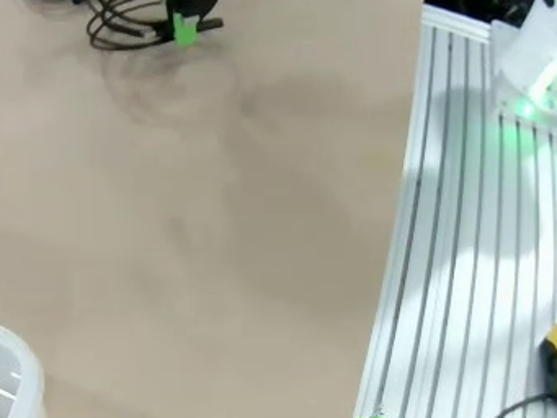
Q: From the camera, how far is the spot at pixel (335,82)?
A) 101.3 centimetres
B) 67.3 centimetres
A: B)
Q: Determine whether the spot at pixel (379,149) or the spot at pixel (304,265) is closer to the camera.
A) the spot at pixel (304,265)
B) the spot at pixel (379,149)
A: A)
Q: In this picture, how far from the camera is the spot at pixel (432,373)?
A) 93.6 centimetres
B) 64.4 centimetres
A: B)
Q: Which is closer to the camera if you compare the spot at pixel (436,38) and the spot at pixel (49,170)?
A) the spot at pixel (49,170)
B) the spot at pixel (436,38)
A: A)
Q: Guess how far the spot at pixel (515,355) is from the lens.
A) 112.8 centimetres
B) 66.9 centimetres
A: B)
